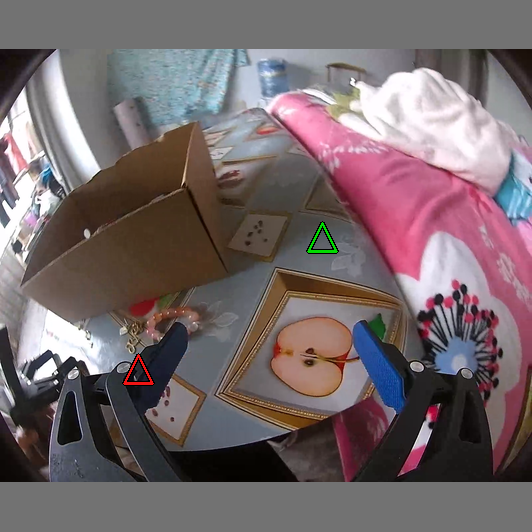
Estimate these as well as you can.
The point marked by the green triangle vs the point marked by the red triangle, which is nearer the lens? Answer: point marked by the red triangle
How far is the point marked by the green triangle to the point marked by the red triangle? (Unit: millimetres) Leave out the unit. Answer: 197
